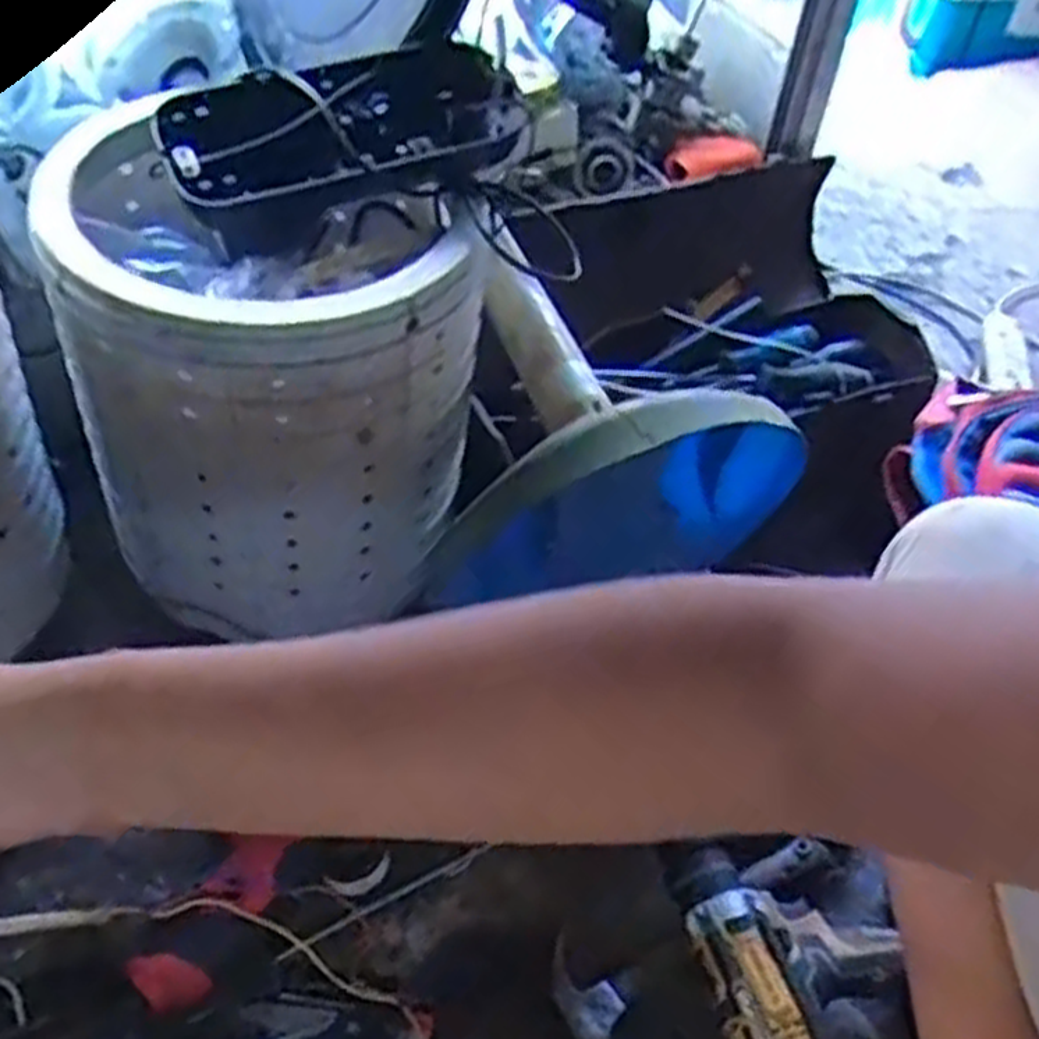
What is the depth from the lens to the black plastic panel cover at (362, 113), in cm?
69.7
